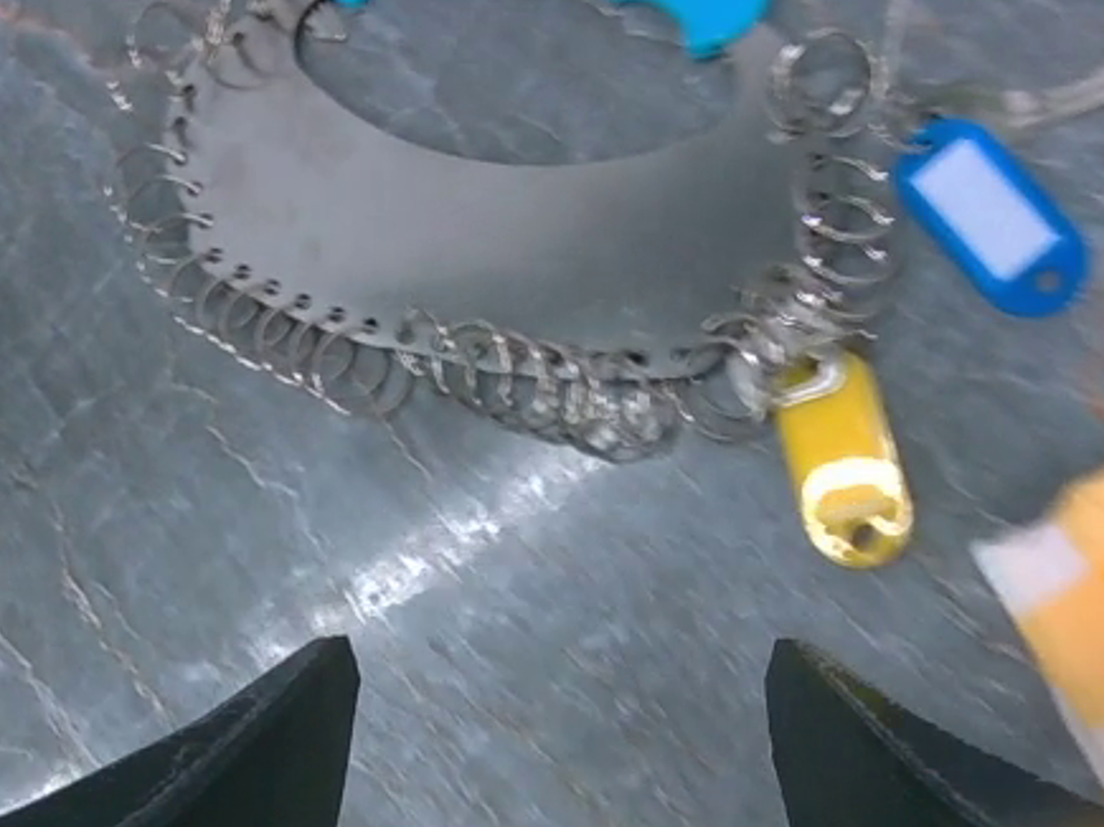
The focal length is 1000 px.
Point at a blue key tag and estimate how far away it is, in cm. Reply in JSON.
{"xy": [970, 194], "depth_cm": 21.5}
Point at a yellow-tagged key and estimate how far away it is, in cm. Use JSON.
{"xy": [828, 404], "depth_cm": 21.5}
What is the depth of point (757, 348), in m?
0.224
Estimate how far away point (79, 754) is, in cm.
25.2
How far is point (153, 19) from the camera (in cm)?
26.4
